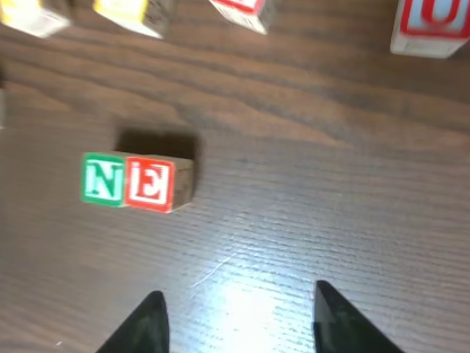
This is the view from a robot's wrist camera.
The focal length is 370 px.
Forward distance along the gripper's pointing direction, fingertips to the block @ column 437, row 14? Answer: 10.7 centimeters.
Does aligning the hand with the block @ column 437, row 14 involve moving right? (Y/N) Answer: Y.
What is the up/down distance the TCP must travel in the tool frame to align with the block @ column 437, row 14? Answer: Up by 7.2 centimeters.
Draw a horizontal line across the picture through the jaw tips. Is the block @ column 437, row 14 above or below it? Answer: Above.
